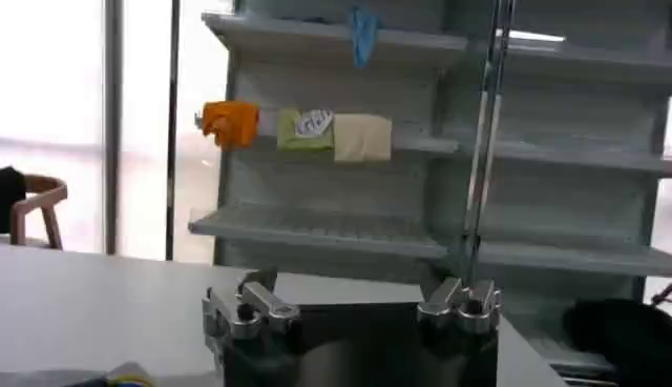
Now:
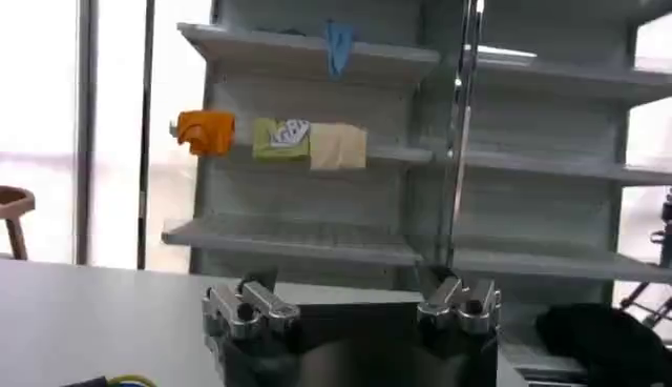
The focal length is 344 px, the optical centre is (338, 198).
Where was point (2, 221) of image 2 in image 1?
[38, 209]
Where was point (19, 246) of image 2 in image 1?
[54, 234]
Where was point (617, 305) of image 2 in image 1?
[649, 301]
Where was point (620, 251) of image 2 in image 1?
[653, 245]
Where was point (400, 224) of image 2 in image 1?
[423, 215]
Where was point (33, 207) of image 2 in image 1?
[65, 196]
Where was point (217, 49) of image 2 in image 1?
[241, 39]
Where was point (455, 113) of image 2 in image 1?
[484, 102]
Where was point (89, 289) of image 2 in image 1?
[128, 280]
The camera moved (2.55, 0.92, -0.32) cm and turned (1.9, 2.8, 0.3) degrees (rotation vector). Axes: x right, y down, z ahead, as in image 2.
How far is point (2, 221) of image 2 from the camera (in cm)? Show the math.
Same point in image 1: (38, 209)
Lens distortion: small
With the camera's turn undone = (38, 209) rotated by (-1.9, -2.8, -0.3) degrees = (7, 223)
Parallax in x = 7 − 2 = 5 px, too small to triangulate
Depth ≈ 172.1 cm
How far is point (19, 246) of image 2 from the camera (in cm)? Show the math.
Same point in image 1: (54, 234)
Lens distortion: small
With the camera's turn undone = (54, 234) rotated by (-1.9, -2.8, -0.3) degrees = (23, 249)
Parallax in x = 23 − 19 = 4 px, too small to triangulate
Depth ≈ 145.6 cm
